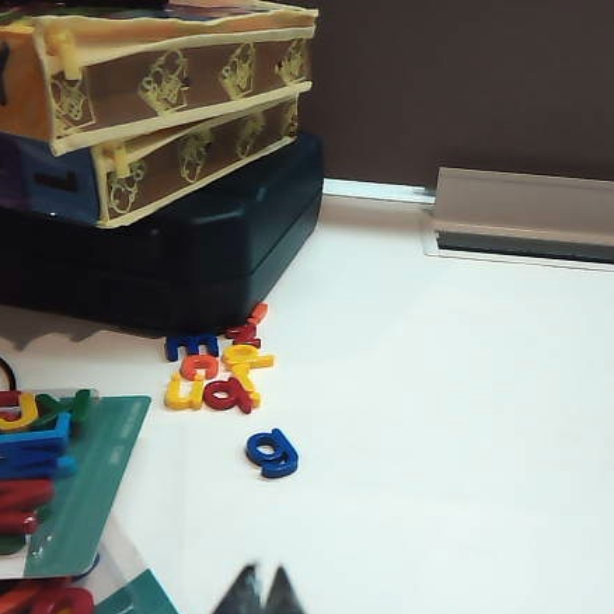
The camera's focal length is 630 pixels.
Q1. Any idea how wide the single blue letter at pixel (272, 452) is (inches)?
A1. Probably around 0.9 inches.

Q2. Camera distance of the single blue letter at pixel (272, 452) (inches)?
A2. 13.5 inches, roughly.

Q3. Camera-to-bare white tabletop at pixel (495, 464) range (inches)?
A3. Somewhere near 13.7 inches.

